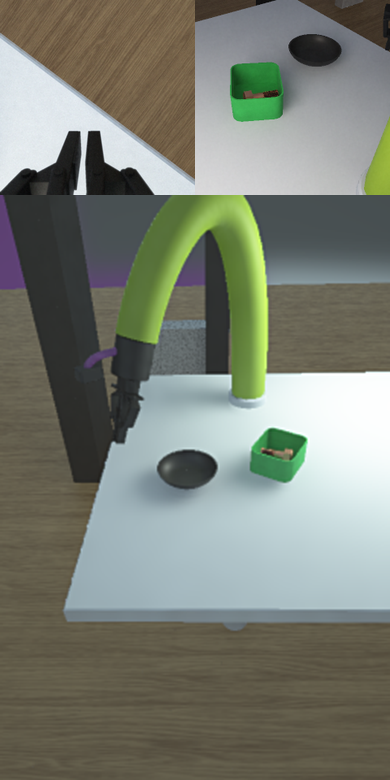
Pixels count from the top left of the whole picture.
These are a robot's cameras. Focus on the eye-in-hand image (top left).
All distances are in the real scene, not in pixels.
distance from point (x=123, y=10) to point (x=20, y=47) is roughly 615 mm
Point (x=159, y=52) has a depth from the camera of 1031 mm.
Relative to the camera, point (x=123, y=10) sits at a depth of 1055 mm.
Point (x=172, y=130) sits 1014 mm from the camera.
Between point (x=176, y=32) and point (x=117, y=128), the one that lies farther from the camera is point (x=176, y=32).
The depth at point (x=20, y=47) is 1098 mm.
